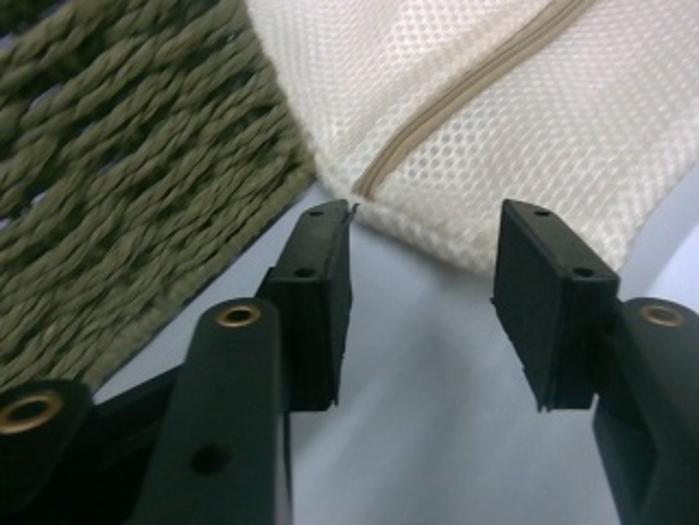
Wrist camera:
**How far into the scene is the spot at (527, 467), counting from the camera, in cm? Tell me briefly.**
10.5 cm or so.

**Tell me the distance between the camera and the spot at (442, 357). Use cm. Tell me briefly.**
12.1 cm, roughly.

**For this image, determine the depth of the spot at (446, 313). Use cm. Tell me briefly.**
It's 12.6 cm away.

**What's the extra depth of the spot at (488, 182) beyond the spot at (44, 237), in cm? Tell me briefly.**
Close to 2.4 cm.

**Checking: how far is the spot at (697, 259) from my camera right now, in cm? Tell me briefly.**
Close to 11.8 cm.

